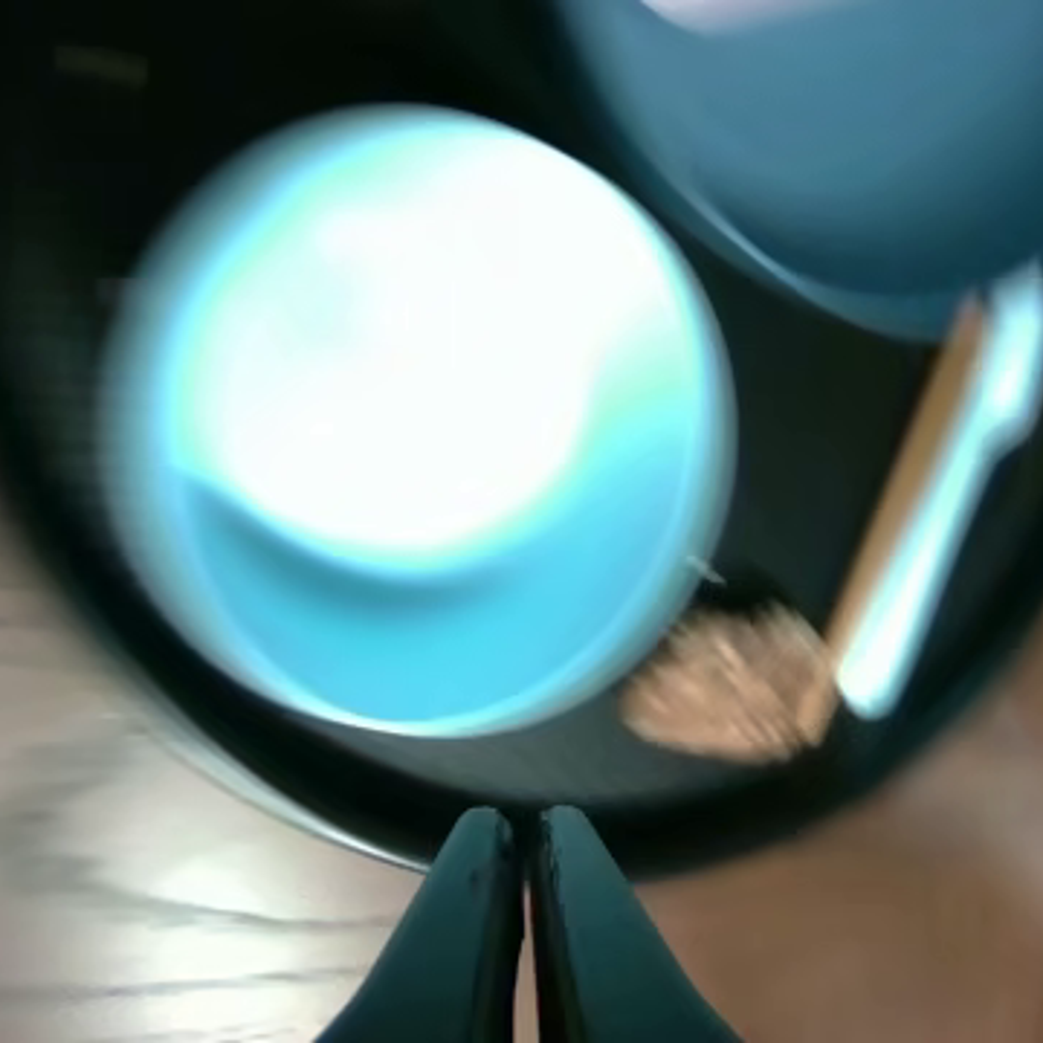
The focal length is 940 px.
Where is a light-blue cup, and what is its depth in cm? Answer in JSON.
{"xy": [418, 444], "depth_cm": 22.7}
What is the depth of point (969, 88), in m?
0.276
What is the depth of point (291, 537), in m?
0.216
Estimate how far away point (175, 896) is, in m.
0.223
